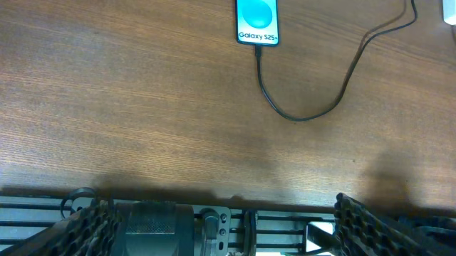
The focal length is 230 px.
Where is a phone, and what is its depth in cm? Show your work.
Pixel: (257, 13)
Edge pixels: (236, 23), (278, 23)
Size in pixels = 278 - 236 = 42 px
Actual size: about 7.4 cm
Depth = focal length * actual size / size in pixels = 230 * 7.4 / 42 = 40.5 cm
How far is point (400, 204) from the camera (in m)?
0.436
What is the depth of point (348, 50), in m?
0.447
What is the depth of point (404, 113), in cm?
46.5
